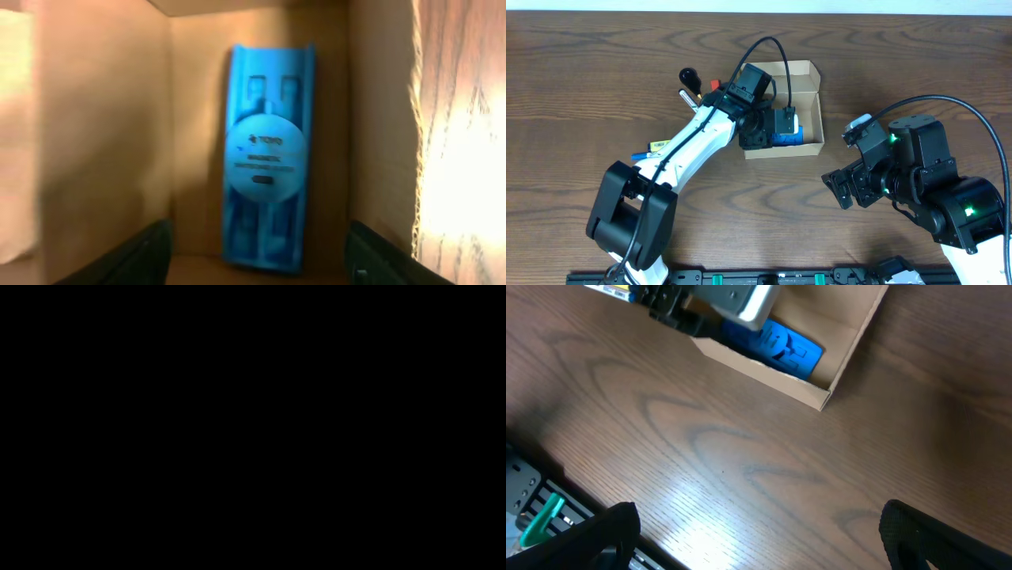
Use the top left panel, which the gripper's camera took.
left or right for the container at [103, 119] Should be left.
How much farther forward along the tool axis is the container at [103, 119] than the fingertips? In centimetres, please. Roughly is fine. Roughly 6 cm.
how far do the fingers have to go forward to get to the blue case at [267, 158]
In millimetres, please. About 64 mm.
